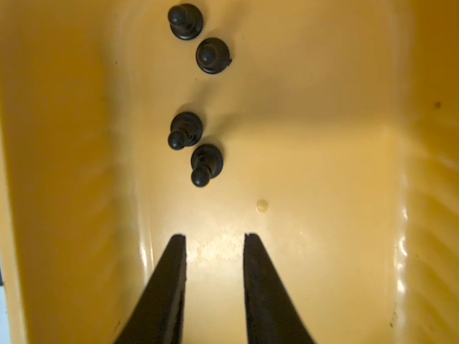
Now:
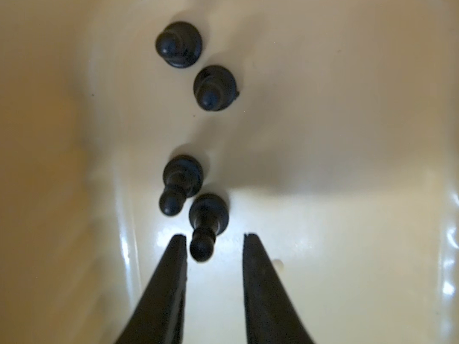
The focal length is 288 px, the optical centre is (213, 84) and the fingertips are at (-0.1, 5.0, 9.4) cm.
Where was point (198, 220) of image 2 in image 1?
[198, 161]
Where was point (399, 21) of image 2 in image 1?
[355, 4]
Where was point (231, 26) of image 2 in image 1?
[224, 8]
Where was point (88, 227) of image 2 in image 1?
[109, 169]
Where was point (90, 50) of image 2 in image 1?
[116, 26]
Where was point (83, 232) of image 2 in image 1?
[105, 172]
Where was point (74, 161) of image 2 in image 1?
[101, 111]
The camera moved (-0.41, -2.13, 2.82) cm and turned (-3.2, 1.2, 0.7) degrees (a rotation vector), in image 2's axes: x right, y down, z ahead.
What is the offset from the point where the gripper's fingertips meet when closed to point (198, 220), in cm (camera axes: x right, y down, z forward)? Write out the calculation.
Match in image 1: (198, 161)
Lens distortion: small
Without the rotation = (198, 161) rotated by (3.2, -1.2, -0.7) degrees = (193, 144)
Shift in y = 144 − 220 = -76 px
Pixels from centre = 144 − 84 = 60 px
Depth = (focal length × move down − pixels from centre × move ahead) / shift = (288 × (-2.13) − 60 × 2.82) / (-76) = (-613.44 − 169.2) / (-76) = -782.64 / (-76) = 10.3 cm
Right of the camera ≈ -0.5 cm
Down from the camera ≈ 4.5 cm
Offset = (right, down, depth) − fingertips = (-0.5, 4.5, 10.3) − (-0.1, 5.0, 9.4) = (-0.4, -0.5, 0.9) cm
Is that point where the fingertips would close? maybe
